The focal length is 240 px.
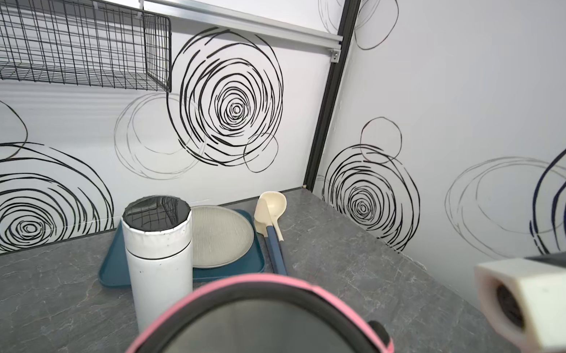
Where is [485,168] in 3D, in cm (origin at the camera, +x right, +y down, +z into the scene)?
(40.2, -1.2, 53.7)

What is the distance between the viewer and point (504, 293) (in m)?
0.12

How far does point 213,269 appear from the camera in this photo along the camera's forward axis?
1.480 feet

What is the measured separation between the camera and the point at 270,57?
634mm

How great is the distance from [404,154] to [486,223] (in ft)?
0.70

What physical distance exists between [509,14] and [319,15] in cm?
37.2

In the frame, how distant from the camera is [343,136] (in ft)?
2.59

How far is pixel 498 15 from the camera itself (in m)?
0.51

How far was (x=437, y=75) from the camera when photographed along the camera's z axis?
23.07 inches

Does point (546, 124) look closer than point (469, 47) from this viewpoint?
Yes

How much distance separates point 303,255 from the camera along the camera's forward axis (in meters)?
0.55

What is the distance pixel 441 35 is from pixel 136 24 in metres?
0.61

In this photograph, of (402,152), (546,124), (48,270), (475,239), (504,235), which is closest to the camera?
(48,270)

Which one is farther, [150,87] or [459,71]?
[459,71]

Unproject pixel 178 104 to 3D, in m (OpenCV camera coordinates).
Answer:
(-0.240, -0.151, 0.539)

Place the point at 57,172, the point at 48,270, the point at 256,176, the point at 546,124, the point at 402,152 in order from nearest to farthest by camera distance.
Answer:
the point at 48,270, the point at 57,172, the point at 546,124, the point at 402,152, the point at 256,176

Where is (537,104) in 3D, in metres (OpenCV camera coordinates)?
(0.433, -0.113, 0.477)

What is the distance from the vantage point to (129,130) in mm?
496

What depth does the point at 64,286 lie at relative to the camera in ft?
1.19

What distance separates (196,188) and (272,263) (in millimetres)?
295

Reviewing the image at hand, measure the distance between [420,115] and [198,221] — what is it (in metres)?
0.57

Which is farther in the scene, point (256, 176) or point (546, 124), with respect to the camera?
point (256, 176)

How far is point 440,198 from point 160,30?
0.68 m
